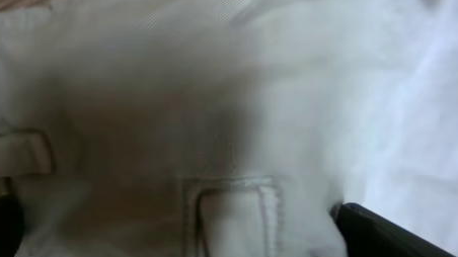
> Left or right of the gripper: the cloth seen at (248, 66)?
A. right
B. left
A.
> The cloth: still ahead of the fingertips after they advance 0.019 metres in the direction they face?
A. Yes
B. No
A.
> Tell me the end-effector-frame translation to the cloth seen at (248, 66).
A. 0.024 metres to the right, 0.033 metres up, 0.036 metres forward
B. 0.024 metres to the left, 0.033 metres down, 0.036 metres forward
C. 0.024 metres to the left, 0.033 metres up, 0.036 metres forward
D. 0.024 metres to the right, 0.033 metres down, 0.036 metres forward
A.
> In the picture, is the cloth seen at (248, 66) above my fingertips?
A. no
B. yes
B.
